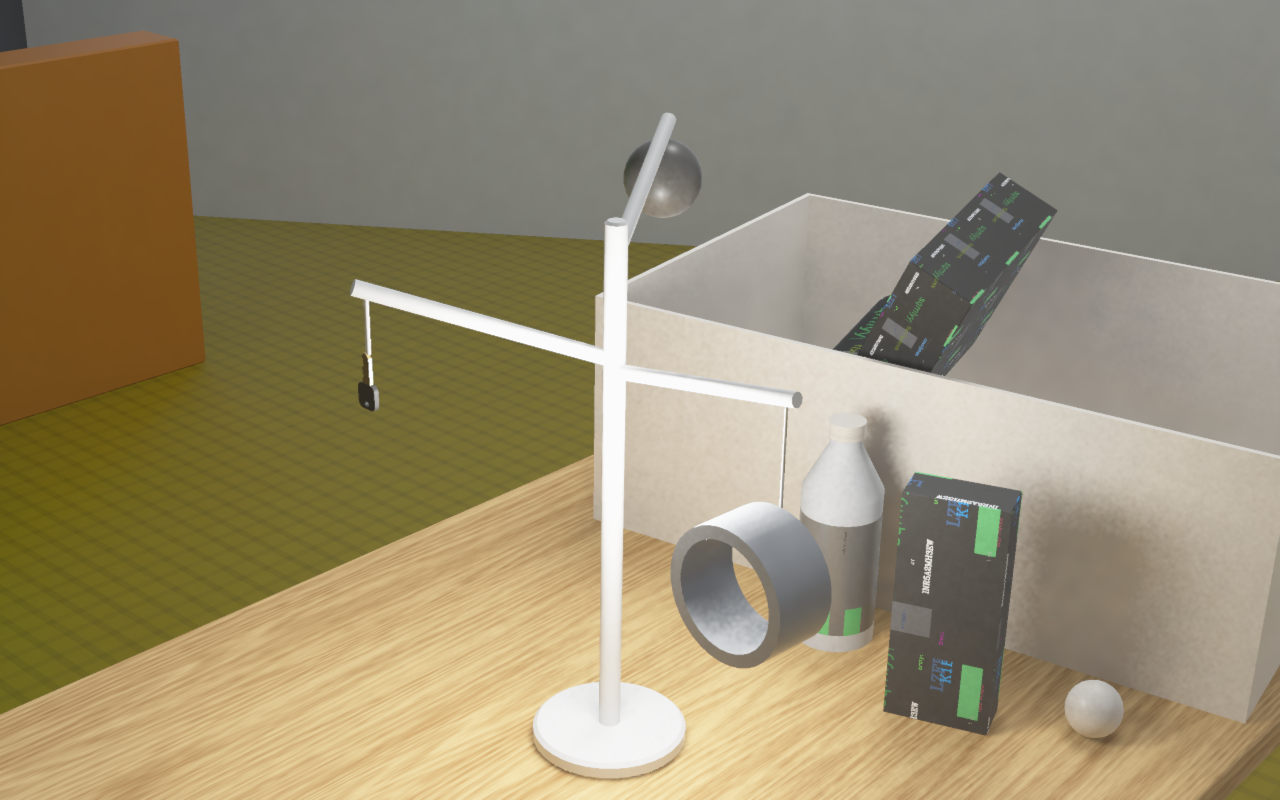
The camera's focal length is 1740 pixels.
- more distant of the ball at 668,179 / the spot at pixel 830,340: The spot at pixel 830,340.
- proximity winner the spot at pixel 636,250 vs the spot at pixel 553,727: The spot at pixel 553,727.
- the box at 951,601 camera depth: 1.3 m.
